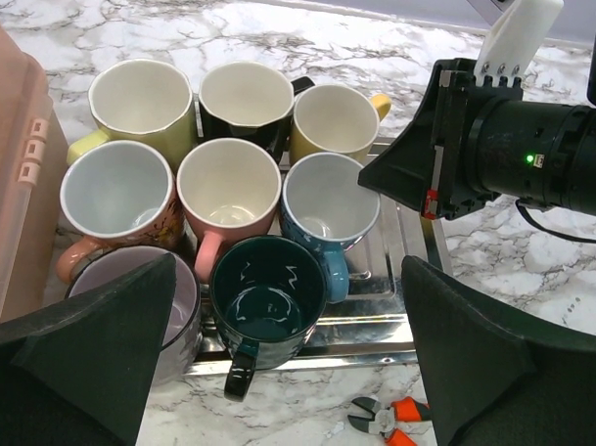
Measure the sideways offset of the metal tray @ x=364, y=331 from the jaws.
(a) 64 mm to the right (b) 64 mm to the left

(a) 64 mm to the right

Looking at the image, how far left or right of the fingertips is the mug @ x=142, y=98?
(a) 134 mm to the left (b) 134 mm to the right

(a) 134 mm to the left

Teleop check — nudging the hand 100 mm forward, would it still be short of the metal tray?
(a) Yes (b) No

(b) No

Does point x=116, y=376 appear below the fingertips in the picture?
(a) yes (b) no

(a) yes

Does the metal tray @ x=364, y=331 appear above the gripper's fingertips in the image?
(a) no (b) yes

(a) no

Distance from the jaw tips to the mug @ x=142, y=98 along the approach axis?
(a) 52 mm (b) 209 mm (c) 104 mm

(b) 209 mm

